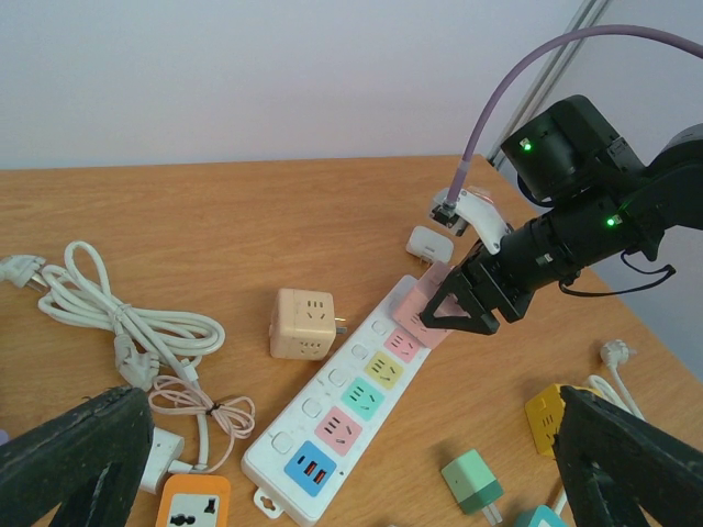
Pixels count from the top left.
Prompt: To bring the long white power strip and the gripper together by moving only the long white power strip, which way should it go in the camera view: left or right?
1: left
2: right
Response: 2

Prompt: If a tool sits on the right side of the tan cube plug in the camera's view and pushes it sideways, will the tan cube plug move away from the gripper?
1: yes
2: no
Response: 1

